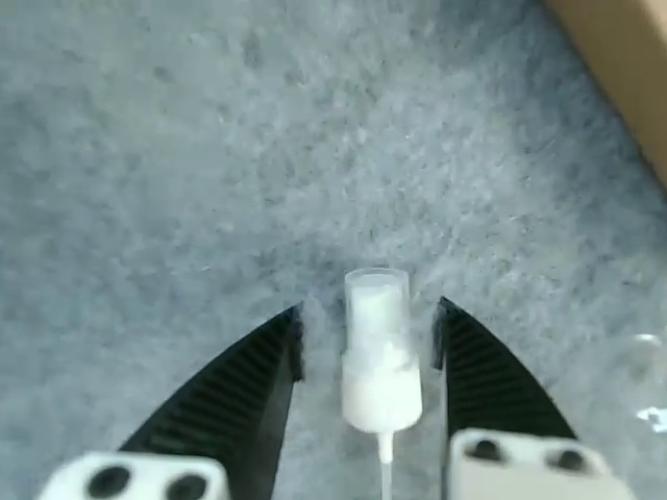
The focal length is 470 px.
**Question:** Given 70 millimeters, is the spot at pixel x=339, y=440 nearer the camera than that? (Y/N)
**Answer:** N.

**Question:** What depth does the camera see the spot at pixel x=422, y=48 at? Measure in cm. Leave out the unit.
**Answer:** 11.7

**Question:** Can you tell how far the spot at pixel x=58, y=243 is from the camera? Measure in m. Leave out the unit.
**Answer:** 0.144

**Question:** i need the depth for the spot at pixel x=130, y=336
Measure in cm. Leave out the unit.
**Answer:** 15.1

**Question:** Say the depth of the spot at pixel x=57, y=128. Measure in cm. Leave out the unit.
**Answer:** 13.3

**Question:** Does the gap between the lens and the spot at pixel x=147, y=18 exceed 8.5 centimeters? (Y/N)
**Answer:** Y.

